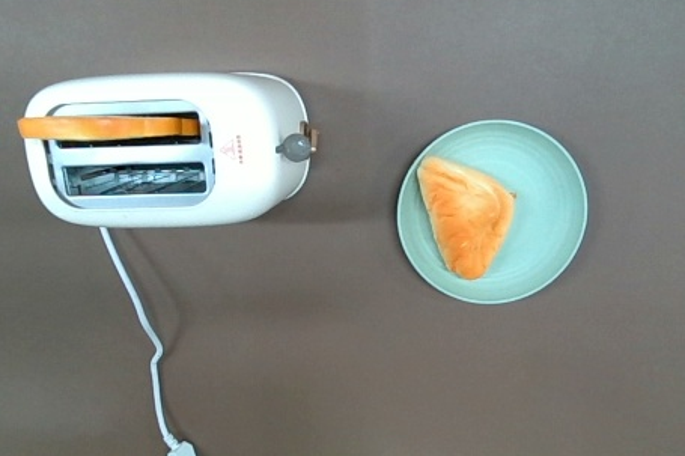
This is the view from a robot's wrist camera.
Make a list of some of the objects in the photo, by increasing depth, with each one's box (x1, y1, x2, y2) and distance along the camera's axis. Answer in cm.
1. bread slice: [18, 116, 199, 141]; 42.2 cm
2. white toaster: [20, 72, 318, 227]; 49.5 cm
3. bread slice: [417, 157, 515, 280]; 59.2 cm
4. light green plate: [397, 120, 587, 304]; 62.7 cm

